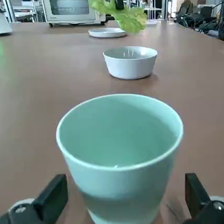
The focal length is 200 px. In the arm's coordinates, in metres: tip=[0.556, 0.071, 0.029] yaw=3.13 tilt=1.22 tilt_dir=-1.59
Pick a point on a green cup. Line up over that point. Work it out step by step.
Green cup: at (119, 156)
Where the gripper would land: (128, 201)
Offset right in the picture ≈ -0.008 m
Offset up in the picture ≈ 0.023 m
Picture right, in the arm's axes = (cos(yaw), sin(yaw)) = (cos(3.13), sin(3.13)) = (-1.000, 0.012)
Picture up, in the arm's axes = (-sin(yaw), cos(yaw)) = (-0.012, -1.000)
Move = offset right * picture right + offset up * picture up = -0.008 * (-1.000, 0.012) + 0.023 * (-0.012, -1.000) = (0.008, -0.023) m
Target = tip + move = (0.556, 0.071) + (0.008, -0.023) = (0.564, 0.048) m
Distance to move = sqrt(0.008^2 + (-0.023)^2) = 0.024 m
Lined up to begin with (within 0.02 m)? 0.024 >= 0.02, so no
